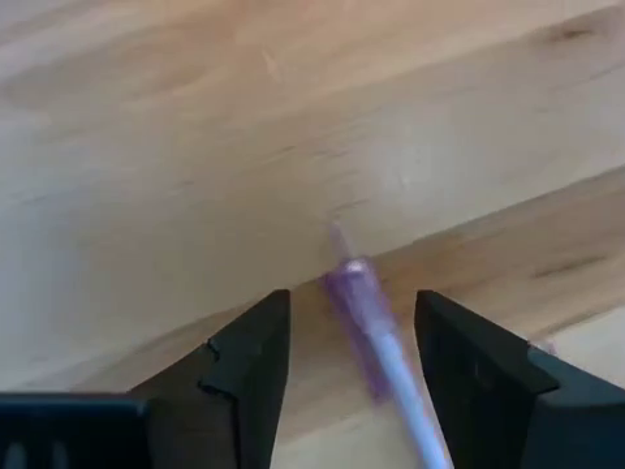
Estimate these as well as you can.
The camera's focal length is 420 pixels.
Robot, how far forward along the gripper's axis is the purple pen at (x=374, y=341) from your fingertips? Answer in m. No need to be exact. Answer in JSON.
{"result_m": 0.01}
